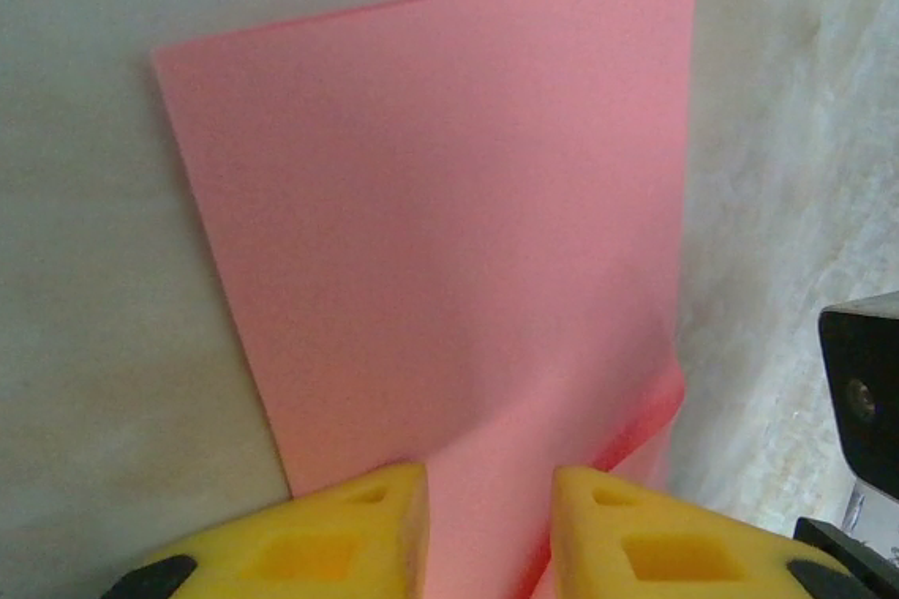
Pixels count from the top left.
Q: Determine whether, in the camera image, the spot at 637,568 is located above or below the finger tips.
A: below
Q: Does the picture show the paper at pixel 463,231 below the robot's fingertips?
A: no
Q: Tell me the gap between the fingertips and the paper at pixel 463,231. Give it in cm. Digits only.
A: 4.0
